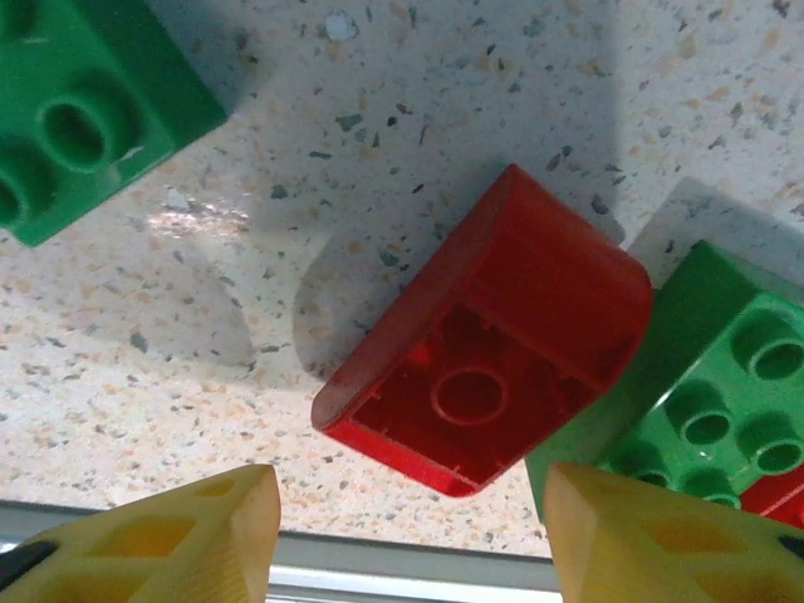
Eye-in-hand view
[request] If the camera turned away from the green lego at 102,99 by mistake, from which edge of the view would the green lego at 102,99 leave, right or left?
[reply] left
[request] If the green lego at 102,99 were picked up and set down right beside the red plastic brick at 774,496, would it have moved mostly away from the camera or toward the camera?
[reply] away from the camera
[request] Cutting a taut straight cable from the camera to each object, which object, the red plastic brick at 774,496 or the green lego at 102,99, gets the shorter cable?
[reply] the green lego
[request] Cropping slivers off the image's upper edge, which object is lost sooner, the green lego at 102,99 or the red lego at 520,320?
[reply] the green lego
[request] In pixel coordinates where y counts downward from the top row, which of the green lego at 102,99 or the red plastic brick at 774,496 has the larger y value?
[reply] the red plastic brick
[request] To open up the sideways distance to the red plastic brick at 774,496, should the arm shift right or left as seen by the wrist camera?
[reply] left
